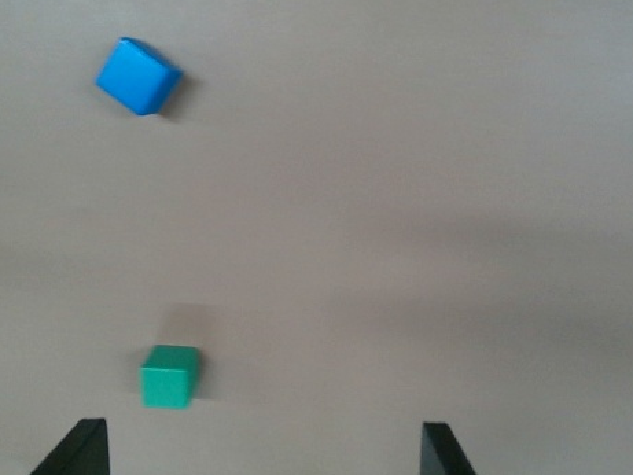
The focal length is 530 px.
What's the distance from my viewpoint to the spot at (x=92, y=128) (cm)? Approximately 52.3 cm.
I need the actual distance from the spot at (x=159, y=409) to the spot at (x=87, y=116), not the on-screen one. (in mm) About 341 mm, straight-line.
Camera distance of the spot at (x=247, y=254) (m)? Looks like 0.560 m.
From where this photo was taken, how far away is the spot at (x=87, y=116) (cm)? The camera is 52.0 cm from the spot at (x=87, y=116).
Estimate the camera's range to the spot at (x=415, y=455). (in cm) The spot at (x=415, y=455) sits about 63.1 cm away.
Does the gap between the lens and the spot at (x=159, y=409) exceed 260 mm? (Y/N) Y
